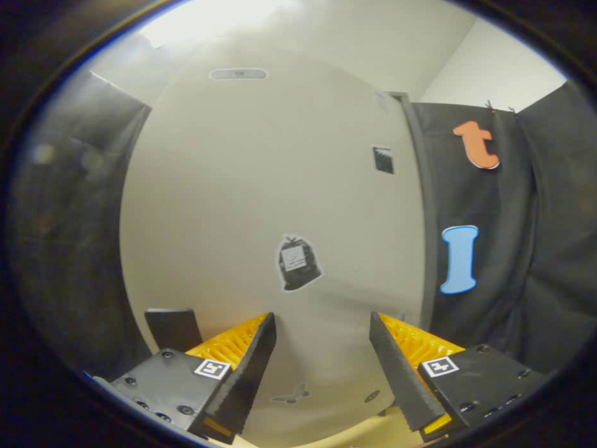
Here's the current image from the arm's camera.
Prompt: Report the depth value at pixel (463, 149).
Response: Roughly 24.2 in.

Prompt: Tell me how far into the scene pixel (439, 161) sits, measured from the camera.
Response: Roughly 26.1 in.

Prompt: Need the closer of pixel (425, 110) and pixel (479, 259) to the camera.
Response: Pixel (479, 259).

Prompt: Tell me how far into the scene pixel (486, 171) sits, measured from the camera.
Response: Roughly 22.5 in.

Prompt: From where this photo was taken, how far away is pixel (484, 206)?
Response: Roughly 22.8 in.

